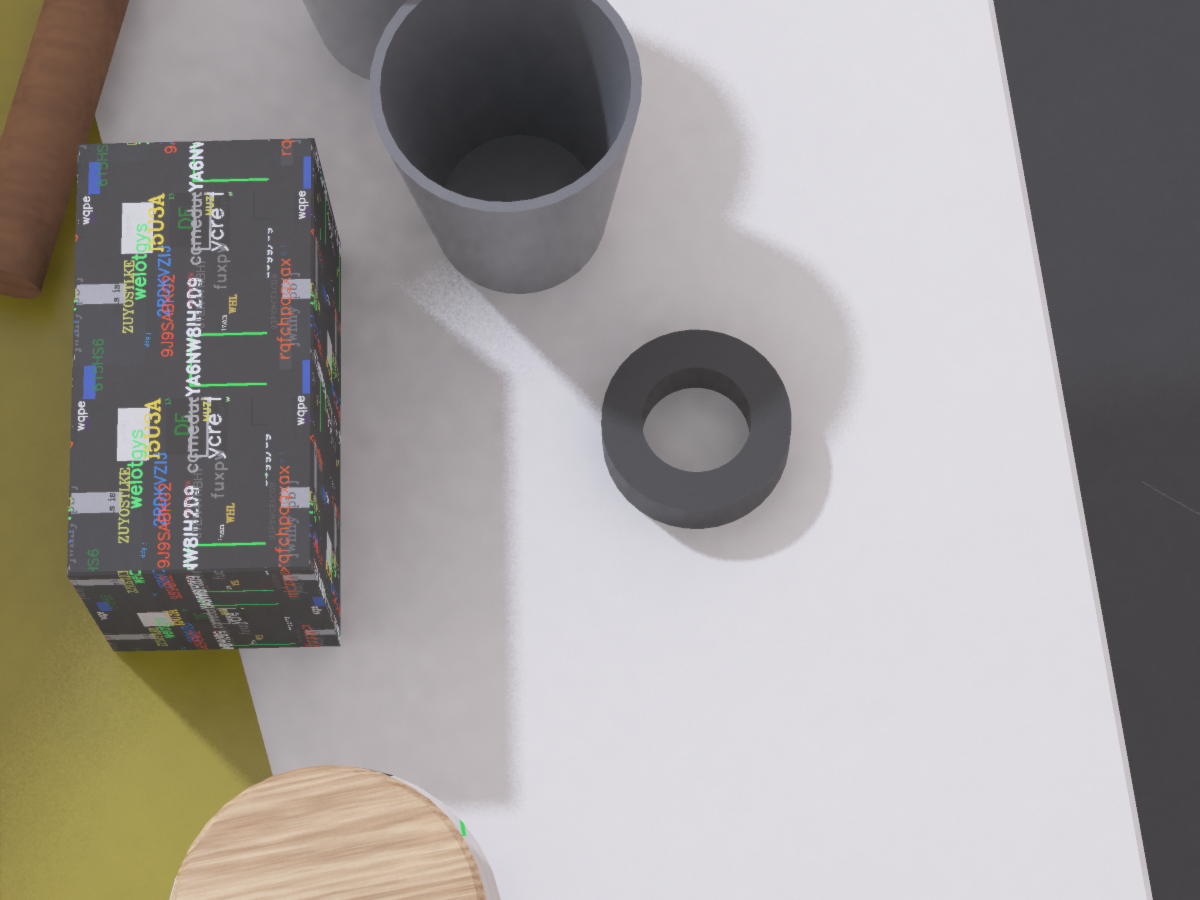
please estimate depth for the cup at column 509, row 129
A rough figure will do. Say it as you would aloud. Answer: One hundred seven centimetres
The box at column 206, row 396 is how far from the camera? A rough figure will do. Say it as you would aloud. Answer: Ninety-six centimetres
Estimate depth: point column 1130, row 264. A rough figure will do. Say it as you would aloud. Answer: One hundred eighty-one centimetres
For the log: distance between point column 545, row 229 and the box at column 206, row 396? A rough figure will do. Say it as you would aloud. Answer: Eleven centimetres
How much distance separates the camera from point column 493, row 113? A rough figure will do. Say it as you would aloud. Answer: One hundred five centimetres
